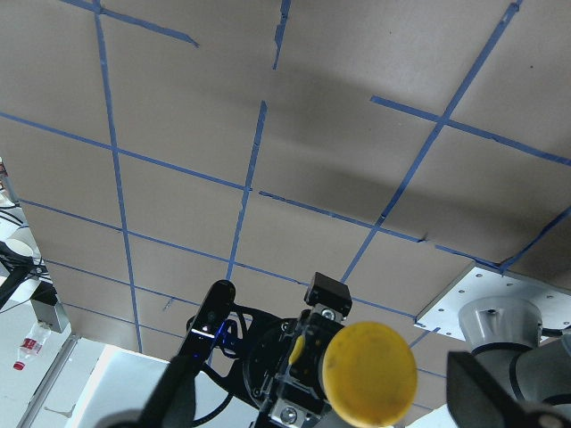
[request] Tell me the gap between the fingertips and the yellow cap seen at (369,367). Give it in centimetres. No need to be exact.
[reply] Roughly 2 cm.
